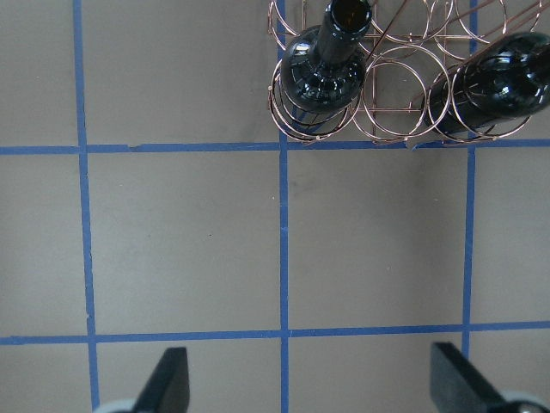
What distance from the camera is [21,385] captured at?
1.659ft

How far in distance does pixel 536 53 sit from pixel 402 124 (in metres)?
0.190

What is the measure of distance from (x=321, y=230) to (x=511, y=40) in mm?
280

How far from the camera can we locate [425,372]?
0.523 metres

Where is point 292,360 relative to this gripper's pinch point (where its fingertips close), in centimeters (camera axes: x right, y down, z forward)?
(0.5, 14.3, 35.6)

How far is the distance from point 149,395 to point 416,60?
0.487 meters

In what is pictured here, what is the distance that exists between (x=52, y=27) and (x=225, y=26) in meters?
0.205

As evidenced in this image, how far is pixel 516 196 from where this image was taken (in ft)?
1.665

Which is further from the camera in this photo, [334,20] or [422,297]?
[422,297]

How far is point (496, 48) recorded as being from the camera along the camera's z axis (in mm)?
342

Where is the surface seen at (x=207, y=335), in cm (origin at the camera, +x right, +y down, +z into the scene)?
(-9.3, 17.0, 51.0)

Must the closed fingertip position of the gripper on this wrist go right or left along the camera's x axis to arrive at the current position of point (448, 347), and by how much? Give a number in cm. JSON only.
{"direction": "right", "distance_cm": 4.8}

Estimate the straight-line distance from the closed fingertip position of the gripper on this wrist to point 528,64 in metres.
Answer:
0.298

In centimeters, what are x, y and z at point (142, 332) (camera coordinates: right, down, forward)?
(-17.6, 16.4, 50.6)

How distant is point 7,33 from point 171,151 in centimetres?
23.6

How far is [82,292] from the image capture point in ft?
1.634

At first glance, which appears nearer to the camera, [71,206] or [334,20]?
[334,20]

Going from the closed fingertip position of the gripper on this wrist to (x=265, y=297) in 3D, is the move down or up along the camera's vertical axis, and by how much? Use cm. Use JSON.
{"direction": "down", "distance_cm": 5.9}

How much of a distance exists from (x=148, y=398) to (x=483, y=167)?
501 millimetres

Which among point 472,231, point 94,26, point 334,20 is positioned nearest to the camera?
point 334,20

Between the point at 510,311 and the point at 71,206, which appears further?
the point at 510,311

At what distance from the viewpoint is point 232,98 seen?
1.588ft

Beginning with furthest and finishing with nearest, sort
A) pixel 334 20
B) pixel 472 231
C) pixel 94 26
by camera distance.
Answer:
pixel 472 231 > pixel 94 26 > pixel 334 20

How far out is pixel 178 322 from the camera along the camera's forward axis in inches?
19.93

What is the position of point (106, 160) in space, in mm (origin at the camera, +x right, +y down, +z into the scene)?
(-213, -53, 485)

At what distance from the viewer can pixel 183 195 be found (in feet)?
1.616

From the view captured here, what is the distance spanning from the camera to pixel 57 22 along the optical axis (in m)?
0.469
